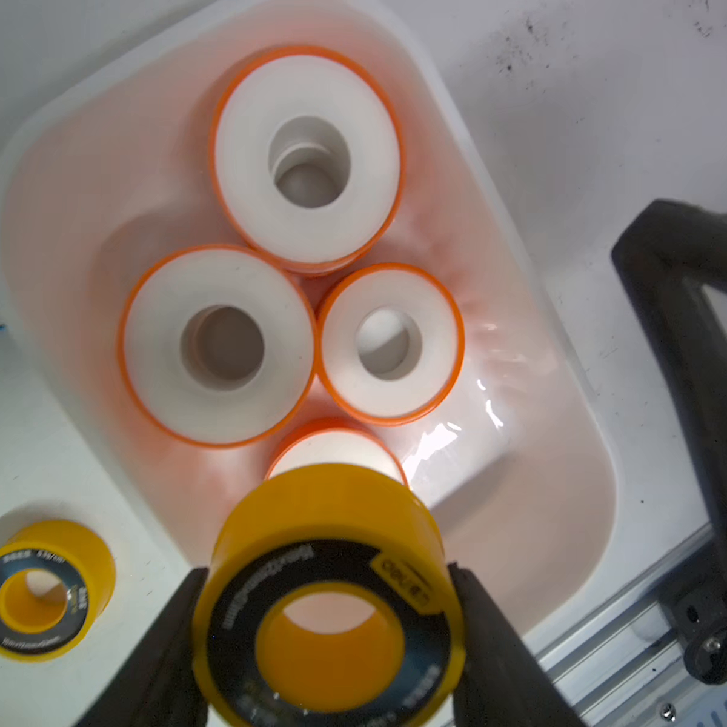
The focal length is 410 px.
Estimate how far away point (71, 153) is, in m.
0.139
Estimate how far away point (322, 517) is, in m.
0.073
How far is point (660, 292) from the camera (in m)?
0.090
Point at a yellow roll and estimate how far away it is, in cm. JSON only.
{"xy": [330, 528], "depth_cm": 7.2}
